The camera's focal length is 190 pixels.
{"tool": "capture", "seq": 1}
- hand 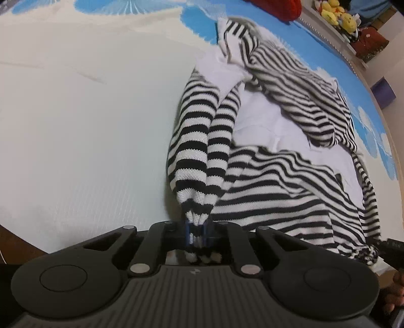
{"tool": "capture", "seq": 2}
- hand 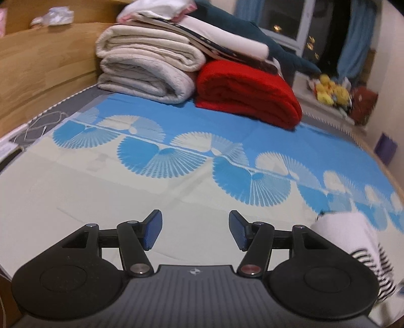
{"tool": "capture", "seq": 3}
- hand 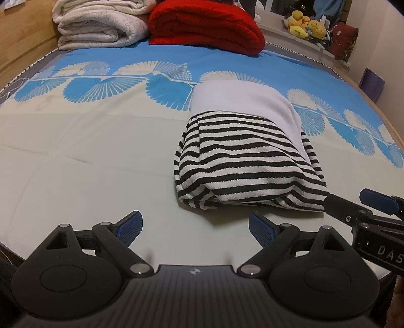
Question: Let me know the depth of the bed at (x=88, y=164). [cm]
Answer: Around 29.5 cm

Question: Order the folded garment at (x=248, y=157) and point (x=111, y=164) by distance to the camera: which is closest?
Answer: The folded garment at (x=248, y=157)

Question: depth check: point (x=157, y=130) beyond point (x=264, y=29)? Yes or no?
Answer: No

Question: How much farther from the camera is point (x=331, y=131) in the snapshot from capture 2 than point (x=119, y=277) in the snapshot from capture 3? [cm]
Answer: 107.9 cm

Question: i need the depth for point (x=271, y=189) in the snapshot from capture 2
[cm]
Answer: Around 53.1 cm

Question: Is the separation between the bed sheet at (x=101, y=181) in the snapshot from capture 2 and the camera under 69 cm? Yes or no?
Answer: Yes

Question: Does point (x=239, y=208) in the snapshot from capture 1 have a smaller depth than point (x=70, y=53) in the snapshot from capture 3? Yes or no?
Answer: Yes

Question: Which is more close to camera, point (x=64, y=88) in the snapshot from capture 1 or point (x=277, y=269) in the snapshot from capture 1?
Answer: Point (x=277, y=269) in the snapshot from capture 1

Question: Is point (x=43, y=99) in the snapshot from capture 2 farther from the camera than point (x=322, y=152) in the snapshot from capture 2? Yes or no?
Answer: No

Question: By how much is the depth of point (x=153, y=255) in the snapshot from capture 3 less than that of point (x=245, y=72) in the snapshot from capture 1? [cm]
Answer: 4.1 cm

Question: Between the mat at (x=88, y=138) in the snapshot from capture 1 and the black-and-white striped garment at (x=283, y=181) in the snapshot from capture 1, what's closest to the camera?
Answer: The mat

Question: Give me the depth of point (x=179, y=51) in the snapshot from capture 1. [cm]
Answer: Around 27.0 cm

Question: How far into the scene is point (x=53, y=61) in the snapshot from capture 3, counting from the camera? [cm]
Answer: Around 61.0 cm

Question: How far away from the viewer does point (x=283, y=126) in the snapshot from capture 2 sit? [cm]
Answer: Around 91.4 cm

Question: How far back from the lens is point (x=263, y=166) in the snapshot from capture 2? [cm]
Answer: Around 61.5 cm

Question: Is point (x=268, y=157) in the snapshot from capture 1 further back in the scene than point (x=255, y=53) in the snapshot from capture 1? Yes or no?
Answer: No

